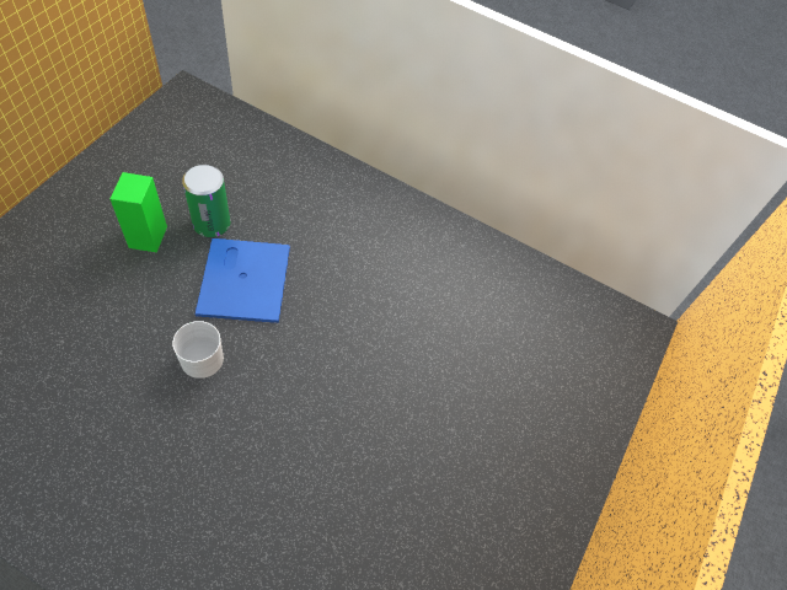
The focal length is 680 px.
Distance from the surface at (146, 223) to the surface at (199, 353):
232 mm
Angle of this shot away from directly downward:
33 degrees
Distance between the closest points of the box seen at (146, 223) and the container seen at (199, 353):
192 mm
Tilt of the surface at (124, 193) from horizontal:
1 degree
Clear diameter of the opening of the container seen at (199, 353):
68 mm
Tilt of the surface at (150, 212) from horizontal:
89 degrees
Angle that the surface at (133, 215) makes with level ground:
90 degrees
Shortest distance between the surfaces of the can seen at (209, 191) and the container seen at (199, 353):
203 mm
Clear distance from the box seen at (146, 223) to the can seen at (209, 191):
44 mm
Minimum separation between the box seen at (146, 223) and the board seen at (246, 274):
86 mm
